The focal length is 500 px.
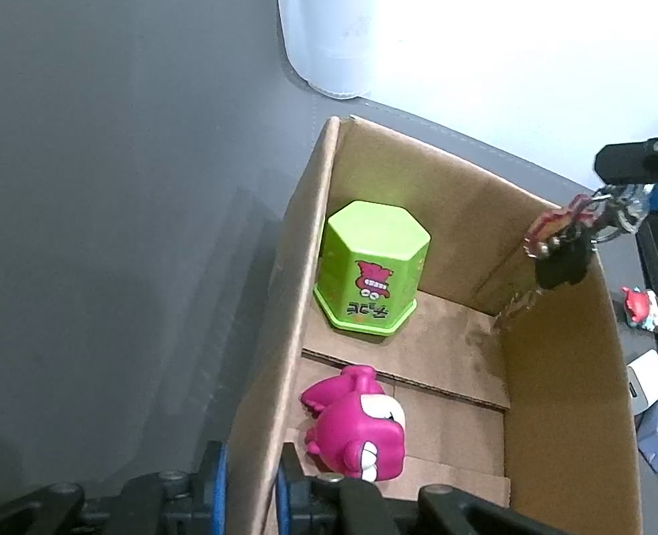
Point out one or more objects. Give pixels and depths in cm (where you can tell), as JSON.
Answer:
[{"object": "open cardboard box", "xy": [568, 425], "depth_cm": 22.7}, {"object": "green hexagonal tin", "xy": [369, 266], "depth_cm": 24.4}, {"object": "keys", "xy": [566, 245]}]

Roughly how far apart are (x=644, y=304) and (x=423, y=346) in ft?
0.73

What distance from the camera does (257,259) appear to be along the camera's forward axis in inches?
11.31

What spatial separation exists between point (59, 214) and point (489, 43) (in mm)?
378

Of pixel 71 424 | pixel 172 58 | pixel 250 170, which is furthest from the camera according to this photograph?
pixel 250 170

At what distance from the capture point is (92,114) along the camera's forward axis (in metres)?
0.14

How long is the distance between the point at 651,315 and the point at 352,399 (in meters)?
0.30

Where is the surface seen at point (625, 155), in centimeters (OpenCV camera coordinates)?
(11.3, -4.5, 16.6)

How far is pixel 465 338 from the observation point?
29.8 centimetres

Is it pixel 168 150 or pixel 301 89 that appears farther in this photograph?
pixel 301 89

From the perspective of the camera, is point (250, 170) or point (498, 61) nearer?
point (250, 170)

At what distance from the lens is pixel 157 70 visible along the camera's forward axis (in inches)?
6.82

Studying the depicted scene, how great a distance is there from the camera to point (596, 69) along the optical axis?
383 mm

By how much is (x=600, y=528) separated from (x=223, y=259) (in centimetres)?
23.2

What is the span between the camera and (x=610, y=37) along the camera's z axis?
35.5 cm

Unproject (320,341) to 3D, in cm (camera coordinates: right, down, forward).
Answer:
(-0.4, 3.7, 25.9)

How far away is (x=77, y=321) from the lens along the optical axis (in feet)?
0.47

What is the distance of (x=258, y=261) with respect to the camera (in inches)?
11.29
